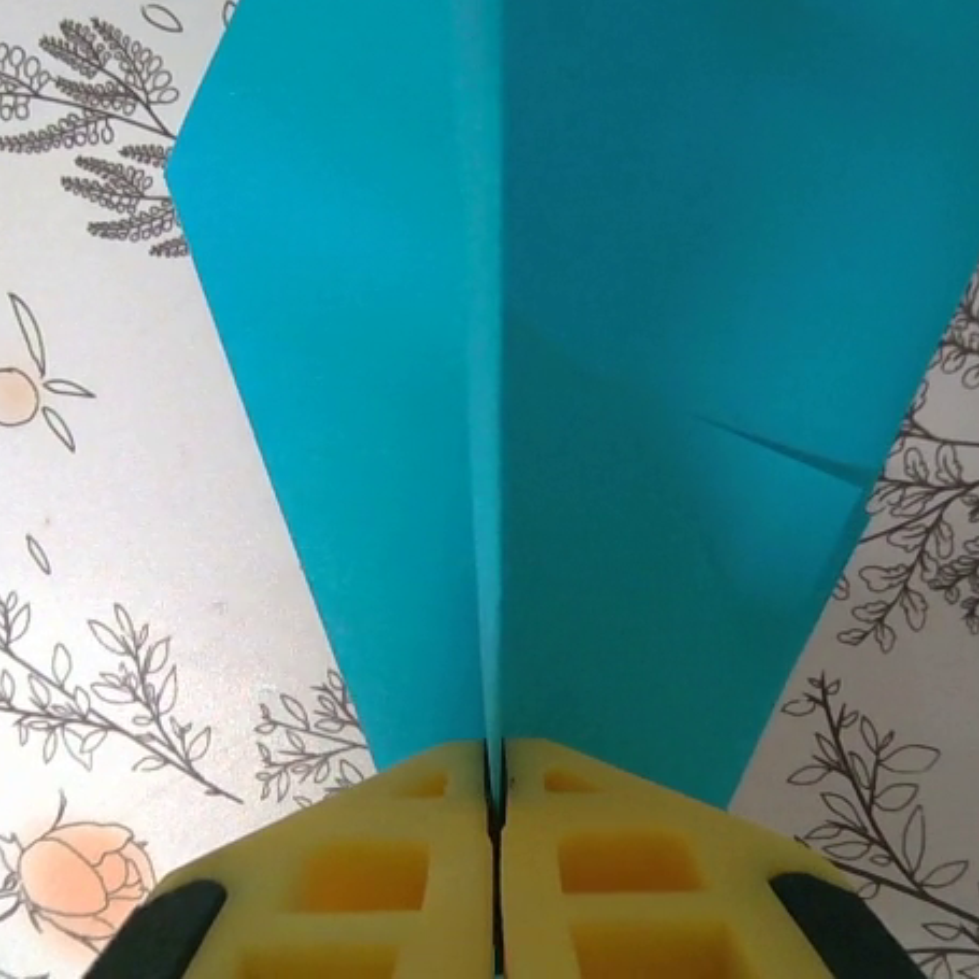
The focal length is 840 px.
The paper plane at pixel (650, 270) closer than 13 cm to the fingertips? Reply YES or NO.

YES

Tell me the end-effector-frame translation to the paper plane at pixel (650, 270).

1.9 cm to the right / 5.0 cm up / 3.1 cm forward

